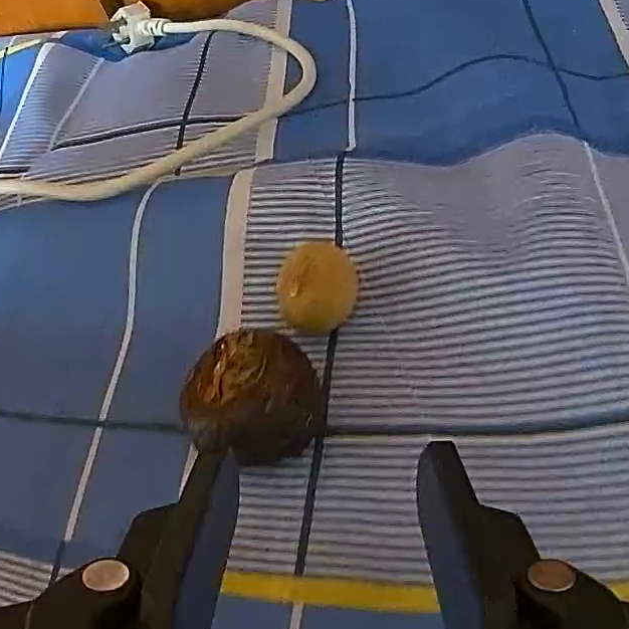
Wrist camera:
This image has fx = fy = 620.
**For my lab report, what is the width of the small round tan fruit at (315, 277)? Reply in plain English.**
For the small round tan fruit at (315, 277), the width is 2.5 centimeters.

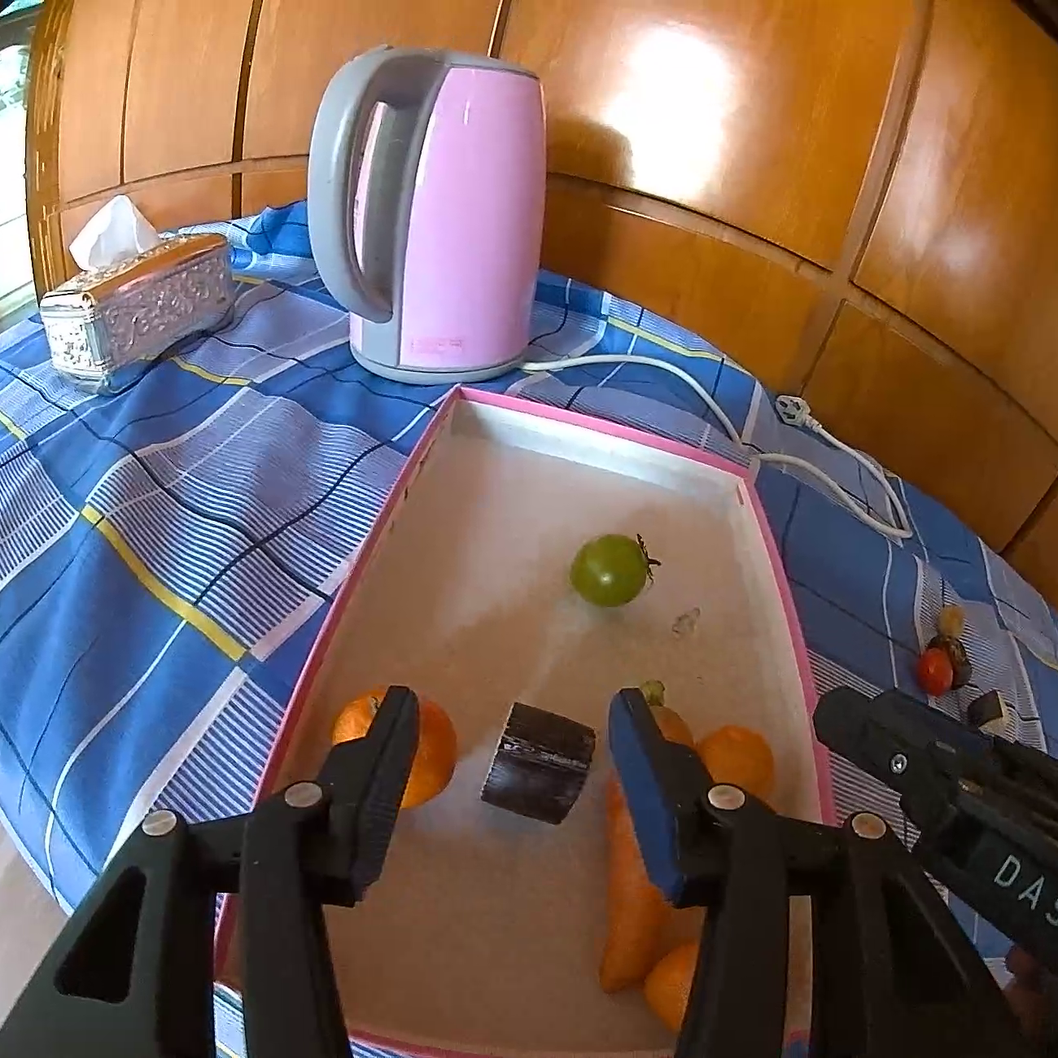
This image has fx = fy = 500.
**For my lab report, what is the width of the green tomato at (613, 567)? Reply in plain English.**
For the green tomato at (613, 567), the width is 3.4 centimeters.

